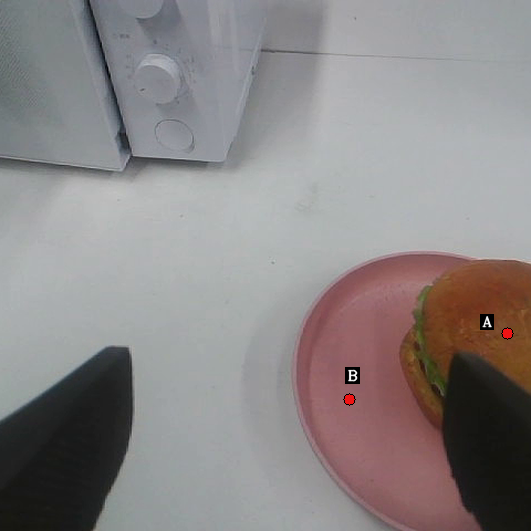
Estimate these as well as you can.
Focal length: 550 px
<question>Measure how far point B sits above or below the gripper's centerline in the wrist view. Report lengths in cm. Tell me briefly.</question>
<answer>Target offset 15.4 centimeters down.</answer>
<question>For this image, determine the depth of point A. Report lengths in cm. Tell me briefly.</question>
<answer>About 29.4 centimeters from the camera.</answer>
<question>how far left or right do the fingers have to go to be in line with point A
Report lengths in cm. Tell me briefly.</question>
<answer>11.6 centimeters to the right, more or less.</answer>
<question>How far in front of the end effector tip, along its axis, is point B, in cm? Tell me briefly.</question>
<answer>About 20.4 centimeters, forward only.</answer>
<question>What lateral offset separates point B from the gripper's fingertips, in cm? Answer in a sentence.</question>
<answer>My estimate is 4.0 centimeters to the right.</answer>
